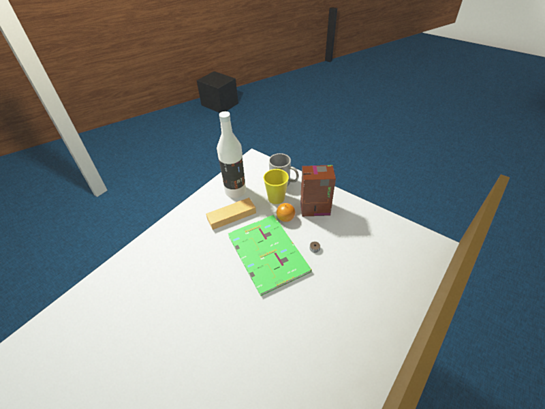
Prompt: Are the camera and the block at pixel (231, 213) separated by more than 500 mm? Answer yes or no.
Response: yes

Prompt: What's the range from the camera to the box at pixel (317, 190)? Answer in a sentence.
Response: The camera is separated from the box at pixel (317, 190) by 1002 mm.

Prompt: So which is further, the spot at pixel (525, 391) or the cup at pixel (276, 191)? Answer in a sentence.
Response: Of the spot at pixel (525, 391) and the cup at pixel (276, 191), the more distant from the viewpoint is the spot at pixel (525, 391).

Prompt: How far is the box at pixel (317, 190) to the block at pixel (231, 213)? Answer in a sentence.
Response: Measured in 3D, the distance from the box at pixel (317, 190) to the block at pixel (231, 213) is 280 mm.

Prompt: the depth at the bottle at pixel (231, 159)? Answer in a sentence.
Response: By my estimate, the bottle at pixel (231, 159) is 1034 mm from the camera.

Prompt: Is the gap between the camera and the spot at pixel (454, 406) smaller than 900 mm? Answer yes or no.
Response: no

